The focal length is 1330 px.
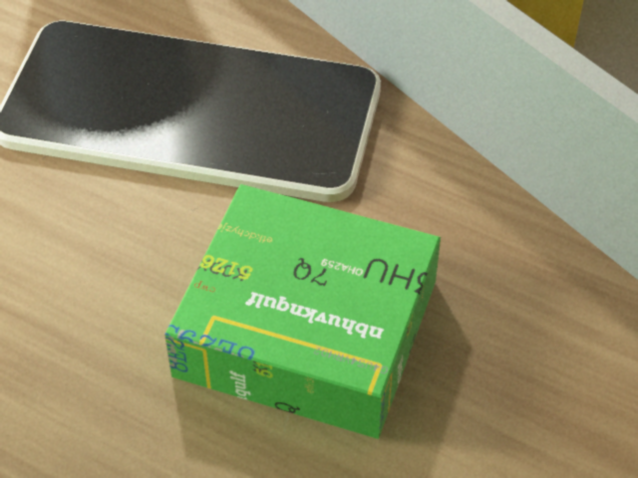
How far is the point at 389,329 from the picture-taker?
1.555 ft

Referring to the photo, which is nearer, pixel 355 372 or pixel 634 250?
pixel 355 372

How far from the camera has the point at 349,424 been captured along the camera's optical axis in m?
0.478

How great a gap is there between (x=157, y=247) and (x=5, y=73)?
12.5 cm

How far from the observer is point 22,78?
58.3cm

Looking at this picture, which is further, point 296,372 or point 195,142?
point 195,142

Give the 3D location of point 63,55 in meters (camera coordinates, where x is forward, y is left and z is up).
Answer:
(0.592, 0.114, 0.082)

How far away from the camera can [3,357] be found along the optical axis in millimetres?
502

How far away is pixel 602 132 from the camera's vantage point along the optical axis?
49.4 cm

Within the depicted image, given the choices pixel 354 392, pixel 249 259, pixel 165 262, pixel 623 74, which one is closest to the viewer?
pixel 354 392

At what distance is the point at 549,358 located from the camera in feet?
1.646

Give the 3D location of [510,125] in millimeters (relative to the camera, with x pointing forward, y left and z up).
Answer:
(538, -78, 46)

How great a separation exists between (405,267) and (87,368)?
125 millimetres

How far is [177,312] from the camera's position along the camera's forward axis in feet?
1.570

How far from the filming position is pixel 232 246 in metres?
0.497

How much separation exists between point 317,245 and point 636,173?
12.1 centimetres

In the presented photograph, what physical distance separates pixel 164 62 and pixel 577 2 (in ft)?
0.602

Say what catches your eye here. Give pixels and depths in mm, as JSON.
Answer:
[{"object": "box", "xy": [304, 310], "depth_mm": 479}]
